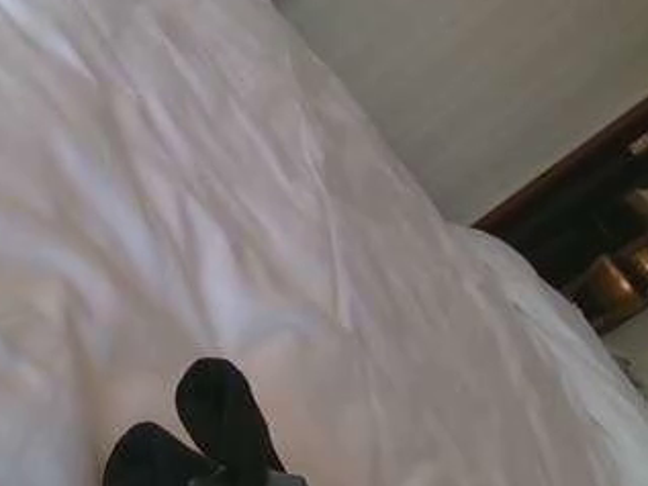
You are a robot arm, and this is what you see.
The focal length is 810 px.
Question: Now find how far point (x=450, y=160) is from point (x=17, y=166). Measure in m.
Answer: Approx. 3.659 m.

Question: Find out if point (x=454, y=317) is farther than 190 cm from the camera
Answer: No.

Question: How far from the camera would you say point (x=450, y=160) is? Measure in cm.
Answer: Approx. 387.6 cm.

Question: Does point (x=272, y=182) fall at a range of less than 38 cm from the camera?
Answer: No.

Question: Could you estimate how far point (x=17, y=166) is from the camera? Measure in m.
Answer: Approx. 0.298 m.

